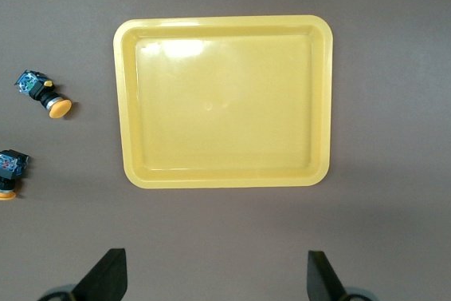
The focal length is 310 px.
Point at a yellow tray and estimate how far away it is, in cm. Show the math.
Position in the image: (222, 96)
Opposite edges: (118, 104), (331, 100)
Apparent span = sqrt((331 - 118)**2 + (104 - 100)**2) = 213 px
Real span ~ 33.5 cm
Depth = focal length * real span / apparent span = 310 * 33.5 / 213 = 48.8 cm
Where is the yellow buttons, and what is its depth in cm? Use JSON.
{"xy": [5, 172], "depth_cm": 50.5}
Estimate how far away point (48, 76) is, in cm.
50.7
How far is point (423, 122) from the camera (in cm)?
50.8
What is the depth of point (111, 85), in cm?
50.7
